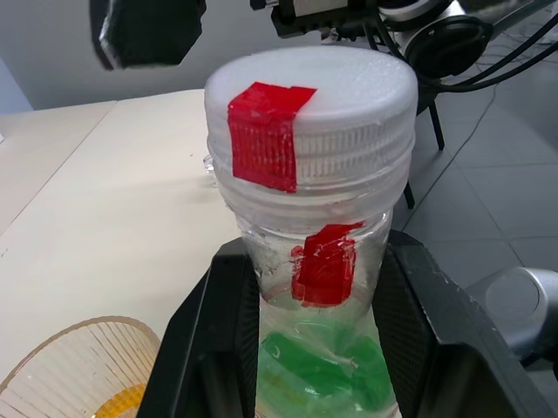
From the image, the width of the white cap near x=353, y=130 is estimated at 4 cm.
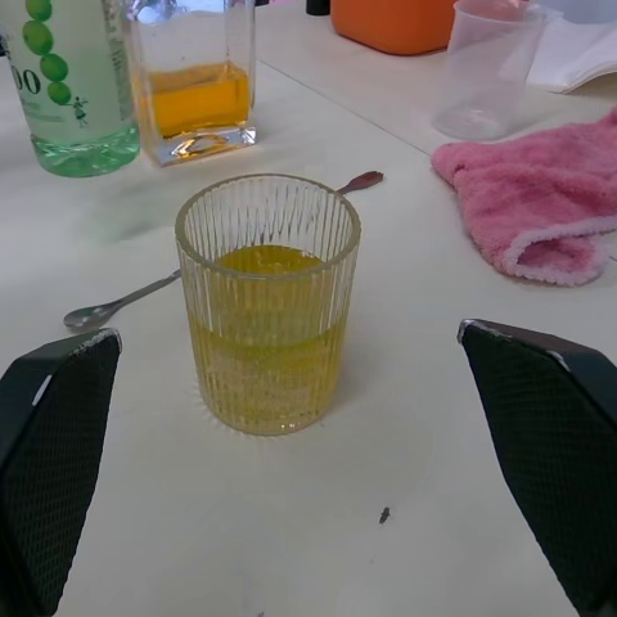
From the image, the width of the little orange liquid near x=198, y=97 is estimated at 4 cm.
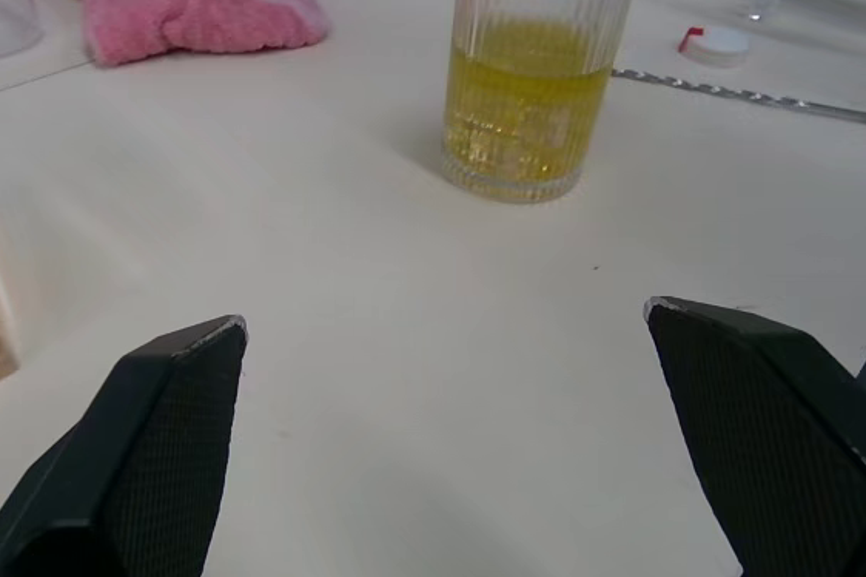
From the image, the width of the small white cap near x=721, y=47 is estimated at 4 cm.
